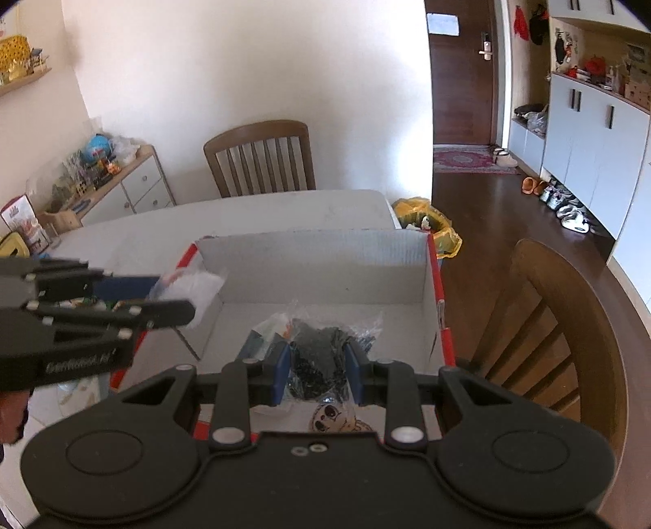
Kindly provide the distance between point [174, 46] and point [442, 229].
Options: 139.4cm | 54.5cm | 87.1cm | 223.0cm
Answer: 139.4cm
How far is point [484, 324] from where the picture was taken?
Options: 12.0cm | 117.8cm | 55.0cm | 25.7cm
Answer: 117.8cm
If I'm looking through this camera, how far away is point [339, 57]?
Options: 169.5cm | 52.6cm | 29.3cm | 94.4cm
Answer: 94.4cm
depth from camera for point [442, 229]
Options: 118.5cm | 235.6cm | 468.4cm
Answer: 118.5cm
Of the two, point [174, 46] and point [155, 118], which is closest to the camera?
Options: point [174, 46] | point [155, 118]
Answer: point [174, 46]
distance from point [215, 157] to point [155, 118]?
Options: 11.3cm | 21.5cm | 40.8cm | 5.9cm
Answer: 40.8cm
